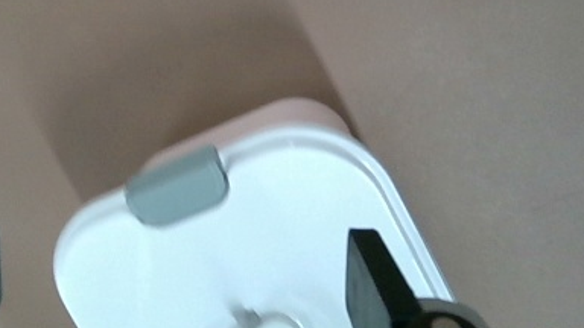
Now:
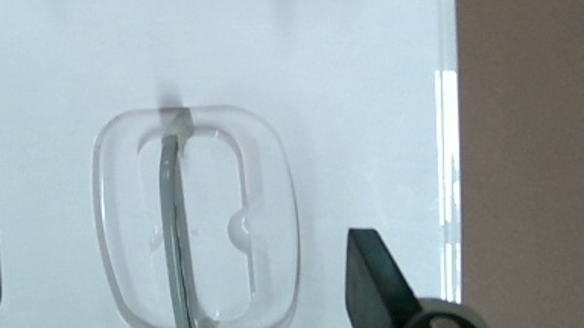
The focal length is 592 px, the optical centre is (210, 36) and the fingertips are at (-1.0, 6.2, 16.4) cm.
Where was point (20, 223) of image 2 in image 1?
out of view
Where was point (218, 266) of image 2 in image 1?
out of view
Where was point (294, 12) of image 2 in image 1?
[295, 234]
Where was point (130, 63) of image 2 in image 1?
[201, 293]
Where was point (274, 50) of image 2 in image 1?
[292, 258]
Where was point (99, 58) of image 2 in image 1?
[180, 297]
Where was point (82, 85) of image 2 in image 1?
[175, 316]
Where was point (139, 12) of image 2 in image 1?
[194, 262]
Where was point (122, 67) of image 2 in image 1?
[197, 297]
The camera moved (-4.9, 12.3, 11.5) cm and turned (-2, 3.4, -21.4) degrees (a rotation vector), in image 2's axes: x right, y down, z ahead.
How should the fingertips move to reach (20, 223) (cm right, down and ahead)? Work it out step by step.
Match in image 1: out of view, so can't triangulate
Depth by eye ≈ 29.6 cm
Right of the camera = (x − centre x) × depth ÷ focal length = (20 − 210) × 29.6 ÷ 592 = -9.5 cm
Down from the camera = (y − centre y) × depth ÷ focal length = (223 − 36) × 29.6 ÷ 592 = 9.3 cm
Offset = (right, down, depth) − fingertips = (-9.5, 9.3, 29.6) − (-1.0, 6.2, 16.4) = (-8.5, 3.1, 13.2) cm
Is that point where the fingertips would close? no
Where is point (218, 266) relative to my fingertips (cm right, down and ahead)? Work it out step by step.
Match in image 1: out of view, so can't triangulate
Depth by eye ≈ 28.3 cm
Right of the camera = (x − centre x) × depth ÷ focal length = (218 − 210) × 28.3 ÷ 592 = 0.4 cm
Down from the camera = (y − centre y) × depth ÷ focal length = (266 − 36) × 28.3 ÷ 592 = 11.0 cm
Offset = (right, down, depth) − fingertips = (0.4, 11.0, 28.3) − (-1.0, 6.2, 16.4) = (1.4, 4.8, 11.9) cm
Is that point where the fingertips would close? no
